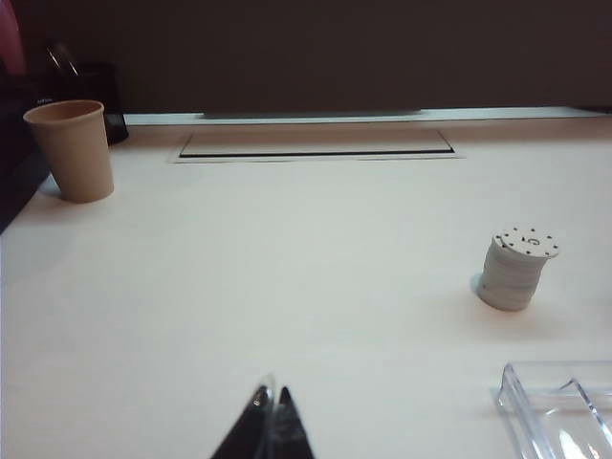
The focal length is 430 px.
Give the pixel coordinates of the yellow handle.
I don't see a yellow handle.
